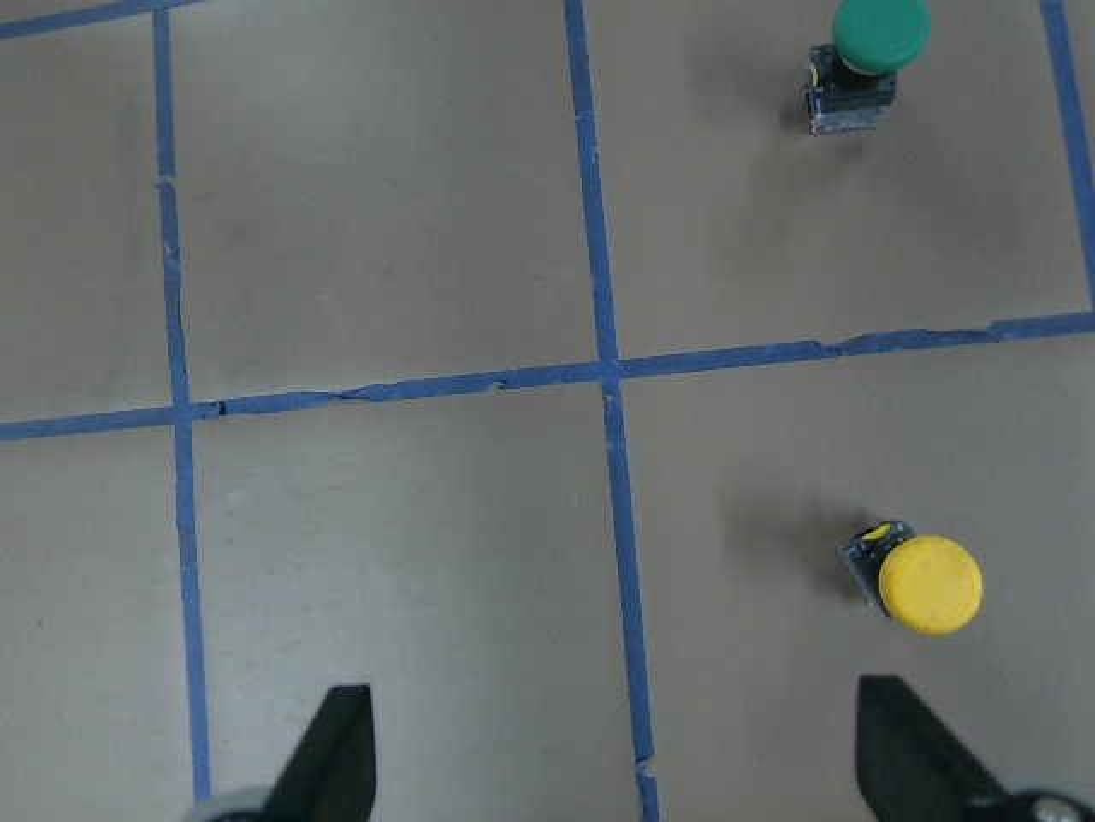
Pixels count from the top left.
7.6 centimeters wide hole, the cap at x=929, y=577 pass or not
yes
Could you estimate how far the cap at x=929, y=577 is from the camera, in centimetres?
31.1 centimeters
